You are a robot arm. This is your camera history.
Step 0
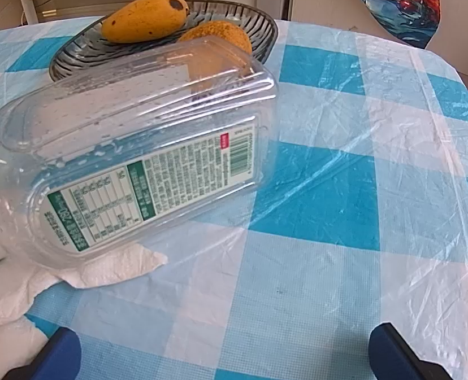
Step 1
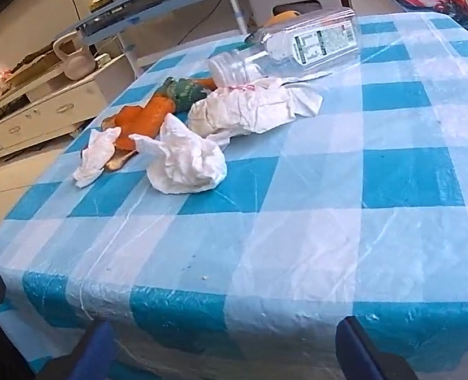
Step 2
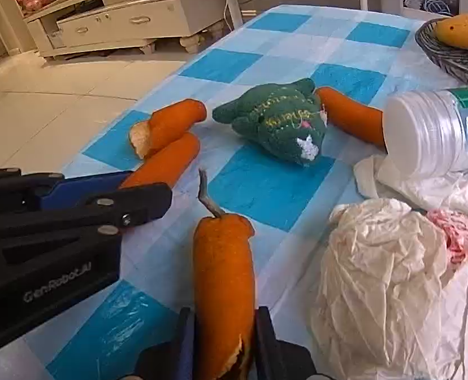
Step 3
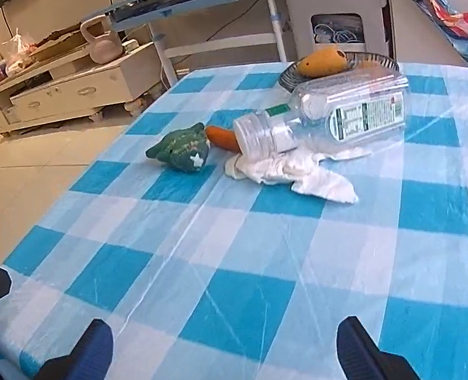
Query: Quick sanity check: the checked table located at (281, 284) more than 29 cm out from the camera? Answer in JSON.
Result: {"estimate": false}
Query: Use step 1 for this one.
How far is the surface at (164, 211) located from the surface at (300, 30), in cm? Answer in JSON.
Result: {"estimate_cm": 21.5}
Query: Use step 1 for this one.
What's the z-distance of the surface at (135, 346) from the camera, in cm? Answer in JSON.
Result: {"estimate_cm": 20.0}
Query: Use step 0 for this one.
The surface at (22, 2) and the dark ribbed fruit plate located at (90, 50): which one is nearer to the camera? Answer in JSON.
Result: {"estimate": "dark ribbed fruit plate located at (90, 50)"}
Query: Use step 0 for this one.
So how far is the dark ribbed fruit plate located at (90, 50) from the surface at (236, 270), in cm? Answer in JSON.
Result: {"estimate_cm": 19.7}
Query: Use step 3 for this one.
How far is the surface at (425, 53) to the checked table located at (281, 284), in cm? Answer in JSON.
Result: {"estimate_cm": 121.7}
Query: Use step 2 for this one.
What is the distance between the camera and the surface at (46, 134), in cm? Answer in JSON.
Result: {"estimate_cm": 133.8}
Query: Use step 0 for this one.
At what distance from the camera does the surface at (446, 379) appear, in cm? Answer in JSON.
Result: {"estimate_cm": 6.7}
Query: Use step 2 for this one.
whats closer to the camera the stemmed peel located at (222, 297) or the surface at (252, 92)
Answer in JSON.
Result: {"estimate": "stemmed peel located at (222, 297)"}
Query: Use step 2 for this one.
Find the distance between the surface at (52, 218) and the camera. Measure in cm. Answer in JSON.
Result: {"estimate_cm": 9.7}
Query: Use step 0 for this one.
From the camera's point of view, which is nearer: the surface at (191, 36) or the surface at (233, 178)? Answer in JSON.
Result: {"estimate": "surface at (233, 178)"}
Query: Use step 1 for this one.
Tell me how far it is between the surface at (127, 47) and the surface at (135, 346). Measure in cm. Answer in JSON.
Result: {"estimate_cm": 163.2}
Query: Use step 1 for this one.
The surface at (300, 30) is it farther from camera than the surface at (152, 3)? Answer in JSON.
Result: {"estimate": false}
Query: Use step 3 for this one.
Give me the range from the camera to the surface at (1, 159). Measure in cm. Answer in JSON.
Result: {"estimate_cm": 195.9}
